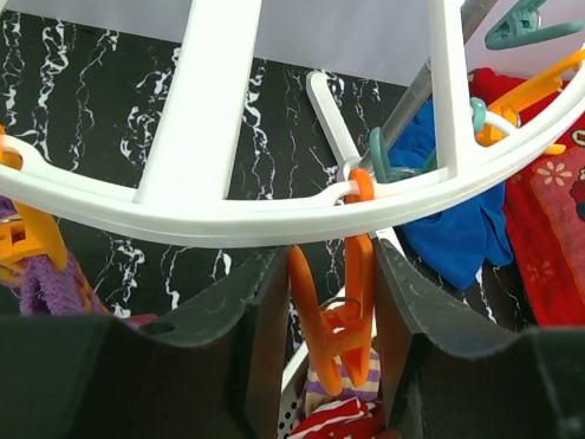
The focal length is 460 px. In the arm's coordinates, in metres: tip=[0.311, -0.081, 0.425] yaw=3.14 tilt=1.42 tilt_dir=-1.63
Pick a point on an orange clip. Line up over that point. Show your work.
Orange clip: pixel (337, 331)
Going straight down, the gripper lands at: (335, 247)
Gap right in the picture ≈ 0.003 m
Gap up in the picture ≈ -0.025 m
Picture right, in the arm's axes = (cos(yaw), sin(yaw)) = (cos(3.14), sin(3.14)) = (-1.000, 0.002)
Picture up, in the arm's axes = (-sin(yaw), cos(yaw)) = (-0.002, -1.000)
Move = gap right · picture right + gap up · picture up = 0.003 · (-1.000, 0.002) + (-0.025) · (-0.002, -1.000) = (-0.003, 0.025) m
Goal = tip + move = (0.311, -0.081) + (-0.003, 0.025) = (0.308, -0.056) m
Length of the move = √((-0.003)² + 0.025²) = 0.025 m
Lined up before moving (within 0.02 m)? 0.025 ≥ 0.02, so no
